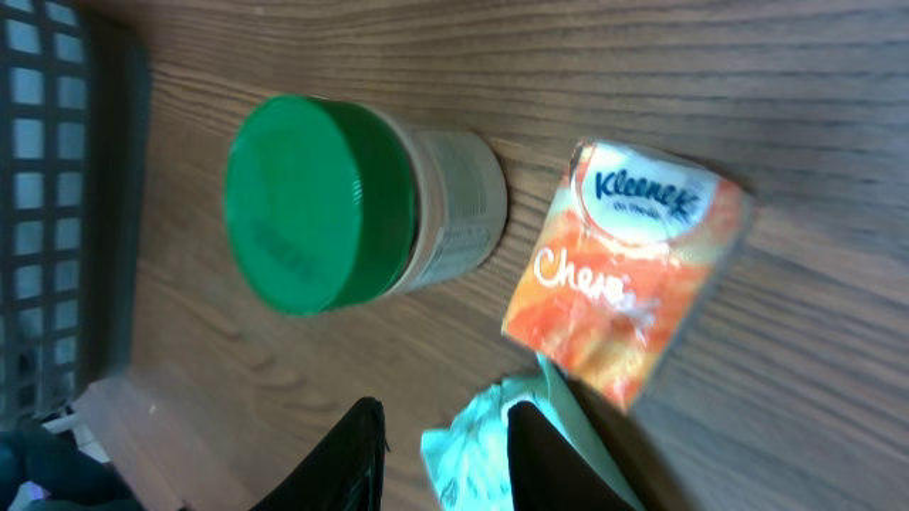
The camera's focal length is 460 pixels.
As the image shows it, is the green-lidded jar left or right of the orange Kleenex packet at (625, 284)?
left
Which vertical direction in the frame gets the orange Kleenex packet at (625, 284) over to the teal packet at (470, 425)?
down
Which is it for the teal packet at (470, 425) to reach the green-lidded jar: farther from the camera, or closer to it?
closer
